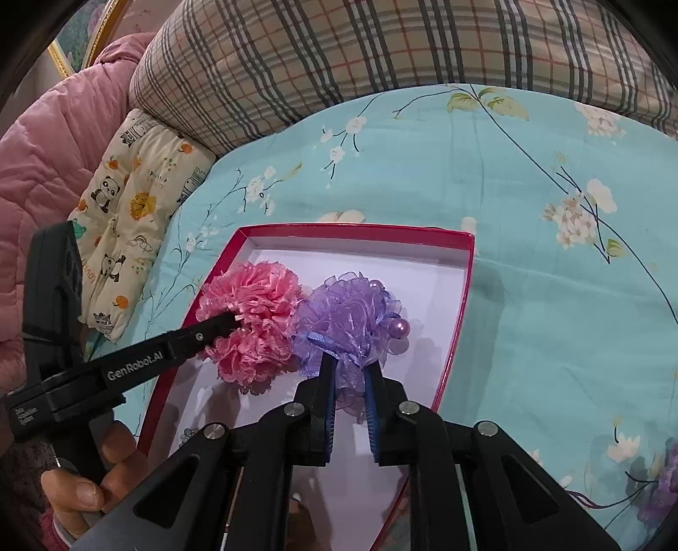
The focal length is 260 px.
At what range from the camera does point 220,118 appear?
339 mm

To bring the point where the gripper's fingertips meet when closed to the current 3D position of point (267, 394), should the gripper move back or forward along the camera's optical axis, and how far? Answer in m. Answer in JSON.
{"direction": "forward", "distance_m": 0.038}

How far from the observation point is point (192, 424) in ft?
0.583

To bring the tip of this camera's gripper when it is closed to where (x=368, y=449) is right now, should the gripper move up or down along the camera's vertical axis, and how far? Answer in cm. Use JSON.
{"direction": "down", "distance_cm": 5.1}

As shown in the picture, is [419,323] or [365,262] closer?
[419,323]

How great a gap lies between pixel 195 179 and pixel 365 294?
1.519 ft

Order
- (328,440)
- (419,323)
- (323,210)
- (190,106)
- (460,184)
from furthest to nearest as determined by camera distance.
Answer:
1. (190,106)
2. (323,210)
3. (460,184)
4. (419,323)
5. (328,440)

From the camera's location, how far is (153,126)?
348 millimetres

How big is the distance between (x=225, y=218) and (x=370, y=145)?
0.198m

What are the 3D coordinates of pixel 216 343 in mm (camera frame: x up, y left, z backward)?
(-37, 88, -163)

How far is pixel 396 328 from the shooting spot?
0.411 ft

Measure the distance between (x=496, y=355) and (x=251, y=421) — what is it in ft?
0.543

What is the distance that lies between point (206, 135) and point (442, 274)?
49.2 centimetres

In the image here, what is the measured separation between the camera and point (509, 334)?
0.128 metres

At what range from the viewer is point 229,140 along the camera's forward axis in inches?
15.14

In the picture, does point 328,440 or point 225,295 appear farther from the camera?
point 225,295

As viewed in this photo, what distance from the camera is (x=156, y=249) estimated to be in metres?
0.407

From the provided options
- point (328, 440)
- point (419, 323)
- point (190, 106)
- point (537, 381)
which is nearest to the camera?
point (328, 440)

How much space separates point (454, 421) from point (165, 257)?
437 millimetres

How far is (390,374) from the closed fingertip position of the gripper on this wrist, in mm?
32

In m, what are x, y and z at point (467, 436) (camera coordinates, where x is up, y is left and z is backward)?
(-0.044, -0.037, -0.064)

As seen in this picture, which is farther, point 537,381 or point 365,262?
point 365,262

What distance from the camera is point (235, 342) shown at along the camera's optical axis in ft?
0.525

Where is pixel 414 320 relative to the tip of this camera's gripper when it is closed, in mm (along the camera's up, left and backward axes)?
(18, -42, -25)

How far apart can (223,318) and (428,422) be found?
147 mm

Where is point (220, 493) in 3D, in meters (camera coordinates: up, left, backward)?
(-0.051, 0.031, -0.045)

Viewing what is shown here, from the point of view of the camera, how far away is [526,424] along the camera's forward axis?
0.325 ft
